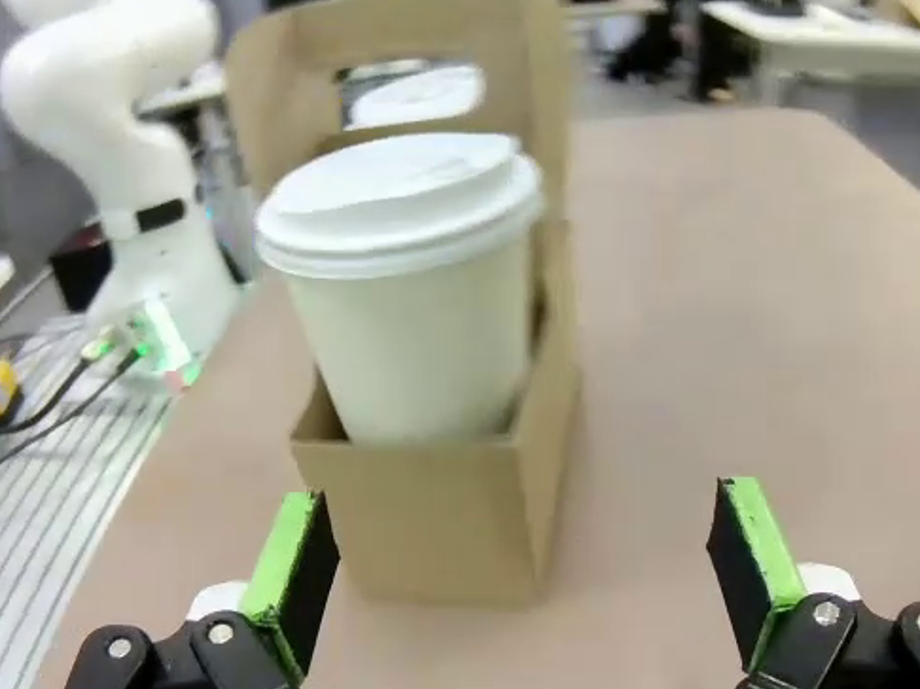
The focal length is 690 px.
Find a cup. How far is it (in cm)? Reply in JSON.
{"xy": [404, 301], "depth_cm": 18.8}
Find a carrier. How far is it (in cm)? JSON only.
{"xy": [447, 510], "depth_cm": 23.7}
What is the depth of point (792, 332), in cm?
39.6
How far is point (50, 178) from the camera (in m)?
3.324
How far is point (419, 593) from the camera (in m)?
0.267
